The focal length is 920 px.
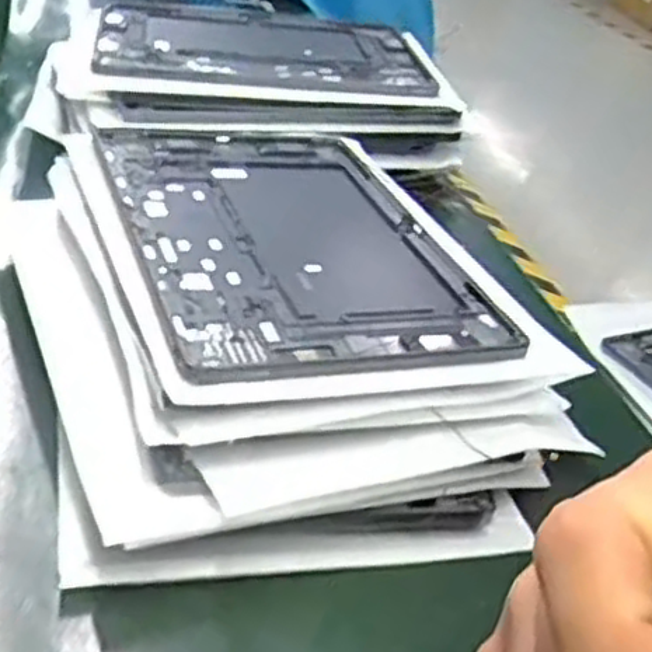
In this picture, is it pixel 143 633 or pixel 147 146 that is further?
pixel 147 146

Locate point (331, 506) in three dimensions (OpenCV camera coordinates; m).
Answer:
(0.002, 0.075, 0.384)

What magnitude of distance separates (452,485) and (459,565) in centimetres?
3.3

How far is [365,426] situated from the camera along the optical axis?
0.394 m

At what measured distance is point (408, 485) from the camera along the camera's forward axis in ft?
1.295

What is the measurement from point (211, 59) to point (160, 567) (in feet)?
1.416

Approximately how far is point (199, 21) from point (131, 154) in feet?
0.828

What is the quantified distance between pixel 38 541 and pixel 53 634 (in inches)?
1.57

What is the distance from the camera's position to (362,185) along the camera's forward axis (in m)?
0.568

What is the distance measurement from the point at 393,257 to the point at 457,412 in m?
0.124

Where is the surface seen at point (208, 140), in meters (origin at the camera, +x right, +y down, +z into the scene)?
(-0.075, -0.117, 0.578)

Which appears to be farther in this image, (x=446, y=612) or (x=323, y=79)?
(x=323, y=79)

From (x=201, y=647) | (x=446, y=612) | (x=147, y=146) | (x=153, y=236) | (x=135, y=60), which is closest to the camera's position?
(x=201, y=647)

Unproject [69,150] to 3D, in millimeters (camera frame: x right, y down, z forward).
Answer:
(-154, -106, 552)

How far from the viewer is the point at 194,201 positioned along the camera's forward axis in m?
0.514

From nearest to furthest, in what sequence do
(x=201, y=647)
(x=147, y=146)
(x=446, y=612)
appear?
(x=201, y=647), (x=446, y=612), (x=147, y=146)

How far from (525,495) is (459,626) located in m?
0.079

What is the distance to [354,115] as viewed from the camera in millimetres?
649

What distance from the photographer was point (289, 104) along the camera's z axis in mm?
639

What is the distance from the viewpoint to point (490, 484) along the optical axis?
0.414 m

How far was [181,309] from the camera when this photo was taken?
16.47 inches

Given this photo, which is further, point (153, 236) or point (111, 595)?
point (153, 236)

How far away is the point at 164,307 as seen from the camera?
1.365ft
